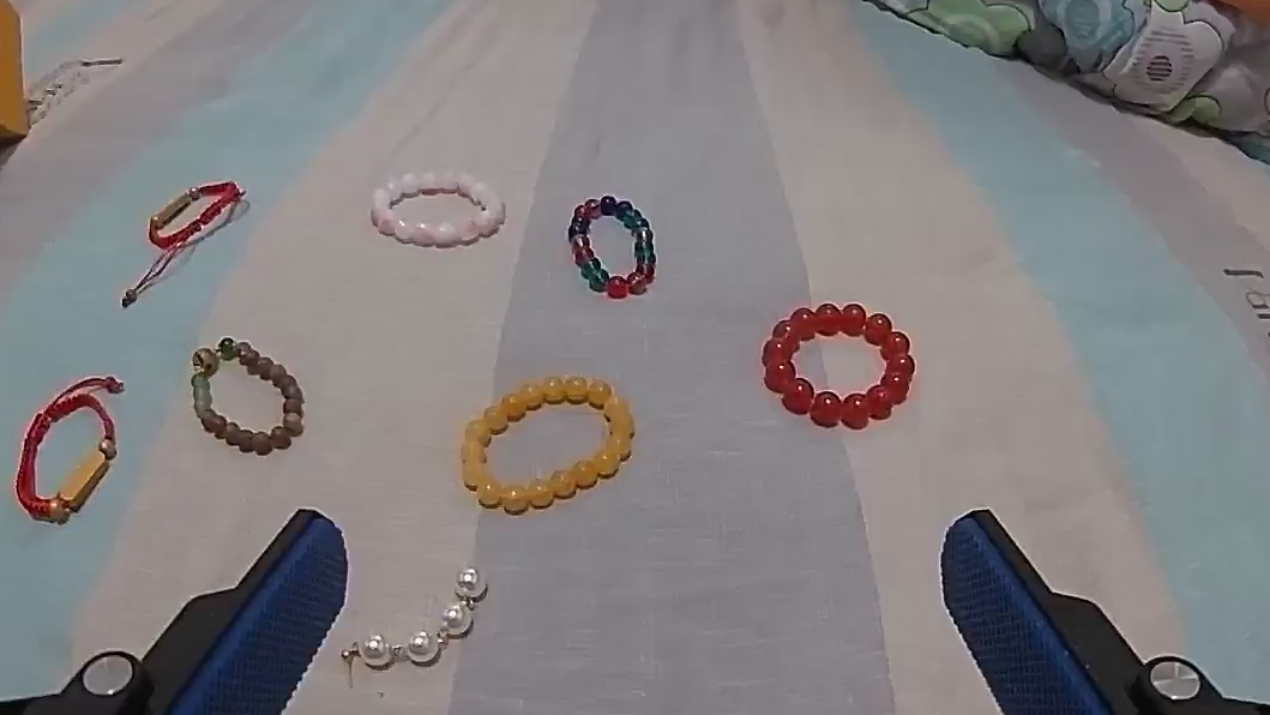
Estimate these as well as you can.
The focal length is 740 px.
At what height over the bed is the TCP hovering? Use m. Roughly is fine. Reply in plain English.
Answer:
To bring its tips level with the bed, the hand must descend 0.12 m.
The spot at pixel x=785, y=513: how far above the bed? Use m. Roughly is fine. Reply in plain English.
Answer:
Measured up from the bed, the spot at pixel x=785, y=513 is at 0.00 m.
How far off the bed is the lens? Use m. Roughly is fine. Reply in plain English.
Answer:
The lens's height over the bed is 0.24 m.
